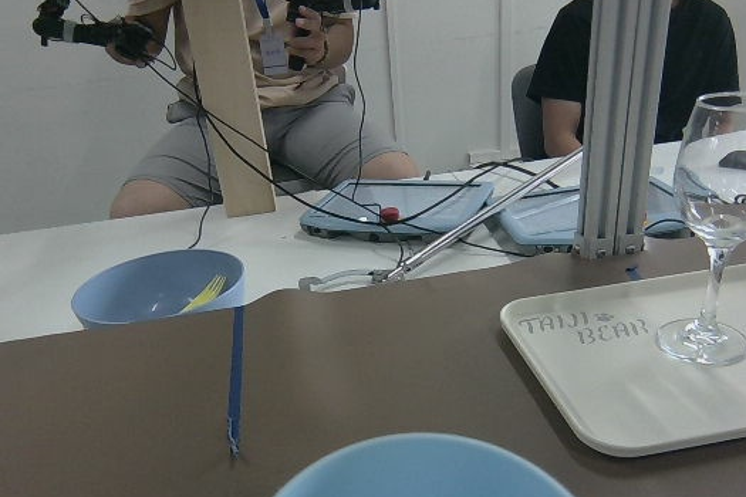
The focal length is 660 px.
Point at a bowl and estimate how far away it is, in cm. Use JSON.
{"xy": [152, 287], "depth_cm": 83.4}
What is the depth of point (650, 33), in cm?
58.8
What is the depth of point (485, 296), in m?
0.652
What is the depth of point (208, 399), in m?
0.541
